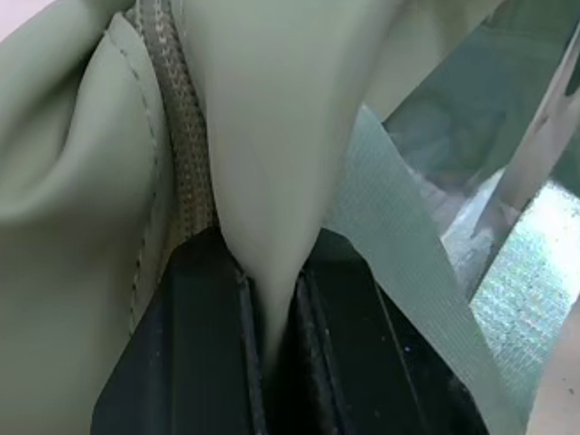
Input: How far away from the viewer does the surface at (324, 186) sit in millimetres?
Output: 79 millimetres
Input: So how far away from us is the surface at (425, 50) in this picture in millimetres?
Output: 129 millimetres
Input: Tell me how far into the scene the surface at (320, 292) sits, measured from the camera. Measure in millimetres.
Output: 72 millimetres
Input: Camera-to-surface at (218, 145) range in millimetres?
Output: 85 millimetres
